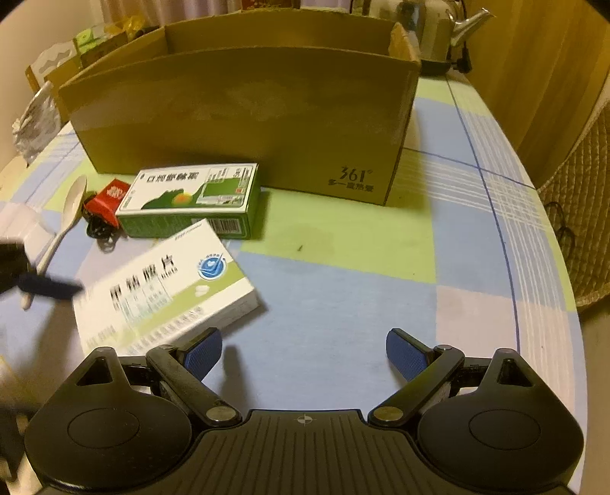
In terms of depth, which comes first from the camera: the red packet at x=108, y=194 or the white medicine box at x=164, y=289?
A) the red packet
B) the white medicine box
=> B)
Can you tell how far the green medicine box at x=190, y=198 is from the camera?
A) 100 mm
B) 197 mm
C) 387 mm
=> B)
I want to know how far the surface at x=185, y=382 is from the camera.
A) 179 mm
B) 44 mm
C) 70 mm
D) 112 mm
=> C)
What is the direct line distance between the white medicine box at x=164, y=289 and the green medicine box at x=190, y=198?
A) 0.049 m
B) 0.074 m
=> B)
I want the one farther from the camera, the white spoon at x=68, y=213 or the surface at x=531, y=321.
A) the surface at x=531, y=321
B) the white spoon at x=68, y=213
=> B)
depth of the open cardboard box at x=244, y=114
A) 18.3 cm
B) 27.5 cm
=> A)
